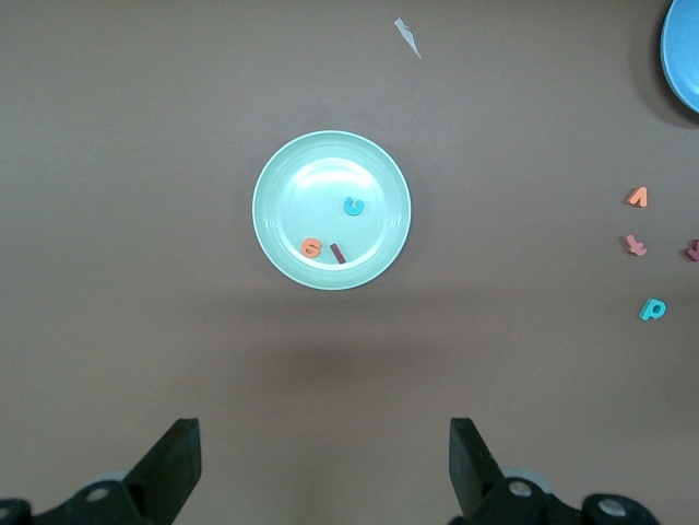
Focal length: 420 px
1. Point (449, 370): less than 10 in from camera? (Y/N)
N
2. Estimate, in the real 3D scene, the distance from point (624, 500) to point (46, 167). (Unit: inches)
26.1
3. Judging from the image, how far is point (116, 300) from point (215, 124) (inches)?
10.6
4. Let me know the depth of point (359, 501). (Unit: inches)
24.0
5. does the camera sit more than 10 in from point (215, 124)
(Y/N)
Y
